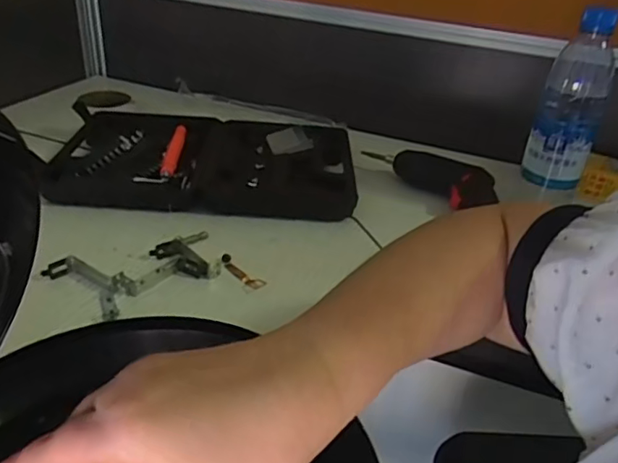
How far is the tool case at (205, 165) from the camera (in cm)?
65.4
